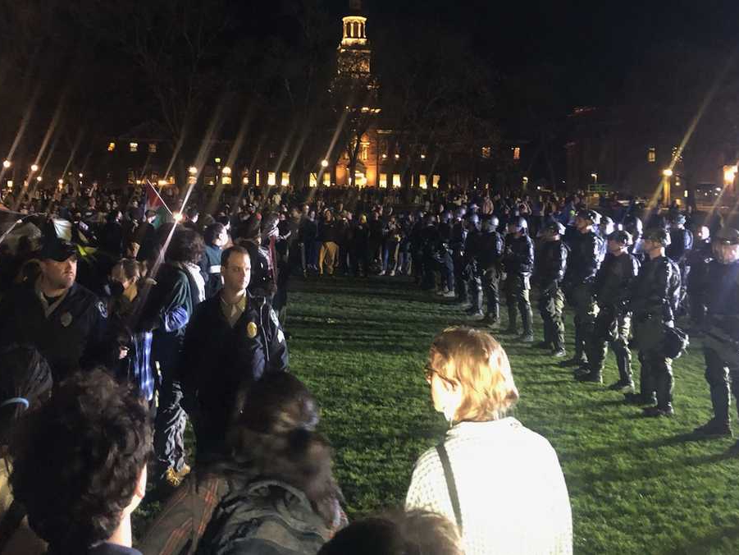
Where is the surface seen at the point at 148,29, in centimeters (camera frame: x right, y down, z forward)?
(-1011, -1138, 3464)

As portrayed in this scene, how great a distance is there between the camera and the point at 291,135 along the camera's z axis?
130 feet

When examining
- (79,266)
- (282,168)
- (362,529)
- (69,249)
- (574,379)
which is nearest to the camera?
(362,529)

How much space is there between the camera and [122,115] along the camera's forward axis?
42.4m

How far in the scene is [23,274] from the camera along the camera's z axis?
570 centimetres

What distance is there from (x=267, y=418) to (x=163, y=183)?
137 ft

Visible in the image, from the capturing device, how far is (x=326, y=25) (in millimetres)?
37939

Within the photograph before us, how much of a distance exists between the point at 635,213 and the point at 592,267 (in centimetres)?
1094

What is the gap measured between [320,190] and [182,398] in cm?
3479

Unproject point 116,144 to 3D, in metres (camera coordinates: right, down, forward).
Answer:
(-22.88, -12.08, 68.30)

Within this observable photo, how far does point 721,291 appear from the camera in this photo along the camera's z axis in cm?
748

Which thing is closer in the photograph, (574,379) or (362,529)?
(362,529)

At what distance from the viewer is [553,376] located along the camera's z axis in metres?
10.2

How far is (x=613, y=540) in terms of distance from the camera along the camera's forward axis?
5.40 m

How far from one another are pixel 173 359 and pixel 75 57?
119 ft

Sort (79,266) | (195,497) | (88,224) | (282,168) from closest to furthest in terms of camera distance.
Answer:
1. (195,497)
2. (79,266)
3. (88,224)
4. (282,168)

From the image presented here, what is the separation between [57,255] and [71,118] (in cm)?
4504

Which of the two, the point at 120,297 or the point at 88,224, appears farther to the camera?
the point at 88,224

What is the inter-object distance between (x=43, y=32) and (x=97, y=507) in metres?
35.9

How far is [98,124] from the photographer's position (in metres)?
46.3

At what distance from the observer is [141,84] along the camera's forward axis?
3797 cm

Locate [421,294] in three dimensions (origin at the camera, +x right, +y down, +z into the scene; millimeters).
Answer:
(1205, 395, 18122)

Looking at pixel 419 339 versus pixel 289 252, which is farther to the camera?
pixel 289 252
